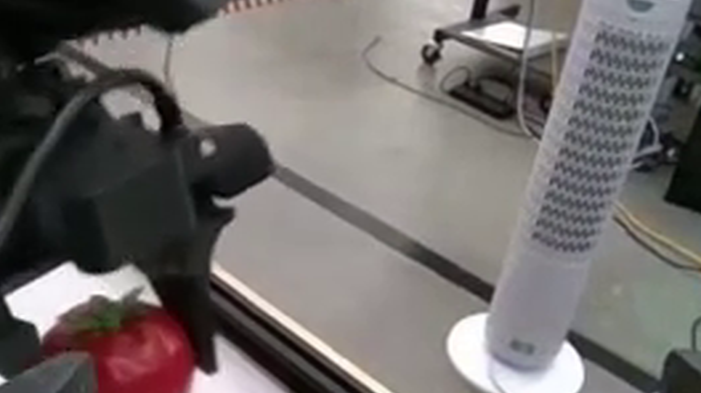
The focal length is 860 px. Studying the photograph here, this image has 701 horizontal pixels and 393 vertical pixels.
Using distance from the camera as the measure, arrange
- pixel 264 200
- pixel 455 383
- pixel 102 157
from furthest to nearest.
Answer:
pixel 264 200
pixel 455 383
pixel 102 157

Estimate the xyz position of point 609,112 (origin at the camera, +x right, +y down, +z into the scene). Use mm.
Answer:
(445, -142, 1534)

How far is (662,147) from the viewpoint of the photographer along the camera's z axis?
288.9cm

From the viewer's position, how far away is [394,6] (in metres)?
3.853

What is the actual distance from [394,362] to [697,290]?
2.991 ft

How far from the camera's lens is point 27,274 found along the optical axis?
0.324m

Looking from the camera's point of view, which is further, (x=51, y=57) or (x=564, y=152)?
(x=564, y=152)

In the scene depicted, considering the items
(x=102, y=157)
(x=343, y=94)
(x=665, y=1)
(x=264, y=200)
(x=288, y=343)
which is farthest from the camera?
(x=343, y=94)

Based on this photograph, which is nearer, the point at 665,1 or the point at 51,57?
the point at 51,57

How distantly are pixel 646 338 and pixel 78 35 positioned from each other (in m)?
1.953

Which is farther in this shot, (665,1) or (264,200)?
(264,200)

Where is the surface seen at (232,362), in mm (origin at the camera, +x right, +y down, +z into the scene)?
(-71, 100, 513)

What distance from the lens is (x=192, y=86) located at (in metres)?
2.864

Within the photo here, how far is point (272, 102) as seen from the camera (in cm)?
285.5

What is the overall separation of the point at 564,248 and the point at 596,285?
23.60 inches

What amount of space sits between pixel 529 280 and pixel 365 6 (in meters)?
2.297

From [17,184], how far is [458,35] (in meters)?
3.027

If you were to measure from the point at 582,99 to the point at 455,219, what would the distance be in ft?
2.902

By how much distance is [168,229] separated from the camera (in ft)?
1.055

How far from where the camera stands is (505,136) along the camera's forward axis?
2892 mm

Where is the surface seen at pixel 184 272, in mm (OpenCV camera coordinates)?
(-74, 34, 381)

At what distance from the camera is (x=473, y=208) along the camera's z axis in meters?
2.447

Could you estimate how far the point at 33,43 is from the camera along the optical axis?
0.312m
